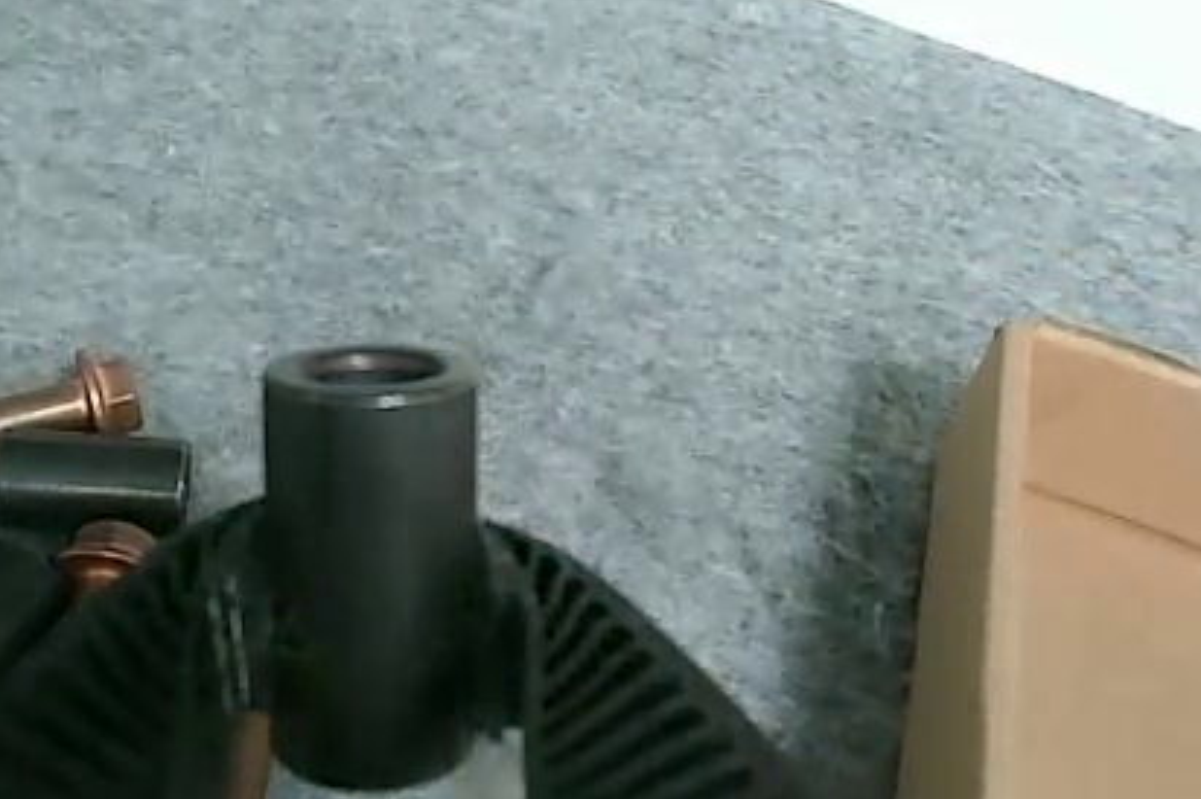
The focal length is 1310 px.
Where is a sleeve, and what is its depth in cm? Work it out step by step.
Location: (365, 459)
Edges: (371, 344), (390, 787)
Apparent size = √((390 - 371)² + (787 - 344)²) = 443 px
Actual size ≈ 4.0 cm
Depth = focal length × actual size / apparent size = 1310 × 4.0 / 443 = 11.8 cm
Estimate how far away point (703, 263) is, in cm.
32.2
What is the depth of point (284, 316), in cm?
28.3
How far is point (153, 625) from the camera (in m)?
0.106
